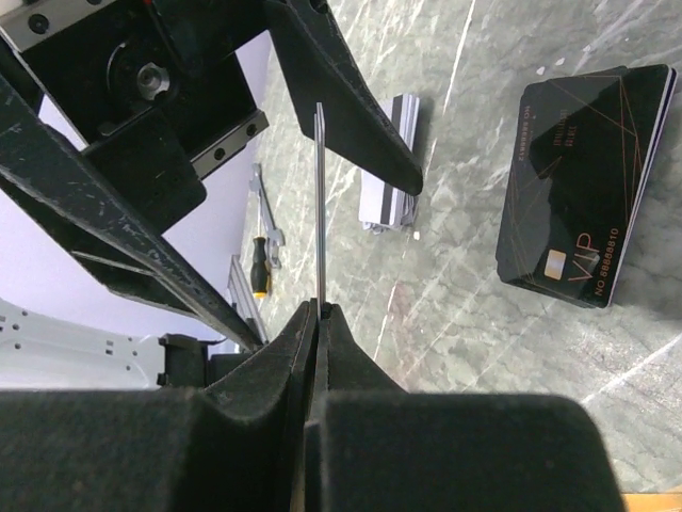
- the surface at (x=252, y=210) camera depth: 75 cm
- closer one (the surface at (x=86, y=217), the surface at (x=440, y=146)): the surface at (x=86, y=217)
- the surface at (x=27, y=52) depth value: 15 cm
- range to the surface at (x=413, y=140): 31 cm
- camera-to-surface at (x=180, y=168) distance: 19 cm
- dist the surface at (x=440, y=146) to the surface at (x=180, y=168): 16 cm
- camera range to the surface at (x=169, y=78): 18 cm
